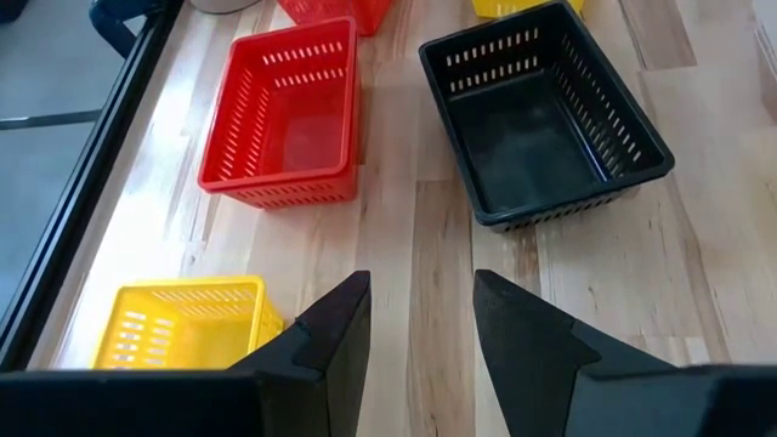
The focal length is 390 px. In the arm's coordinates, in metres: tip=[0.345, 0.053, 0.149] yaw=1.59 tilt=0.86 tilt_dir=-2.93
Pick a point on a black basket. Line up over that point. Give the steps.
Black basket: at (540, 115)
Spot straight below the gripper: (467, 370)
Error right in the image ~ 0.079 m
Error up in the image ~ 0.197 m
Image right, in the arm's axes = (cos(yaw), sin(yaw)) = (cos(1.59), sin(1.59)) = (-0.019, 1.000)
Image up, in the arm's axes = (-sin(yaw), cos(yaw)) = (-1.000, -0.019)
Move = error right * image right + error up * image up = 0.079 * (-0.019, 1.000) + 0.197 * (-1.000, -0.019) = (-0.199, 0.075) m
New position = tip + move = (0.345, 0.053) + (-0.199, 0.075) = (0.146, 0.128) m
Length of the move = sqrt((-0.199)**2 + 0.075**2) = 0.213 m
Lined up already (within 0.02 m)? 0.213 >= 0.02, so no
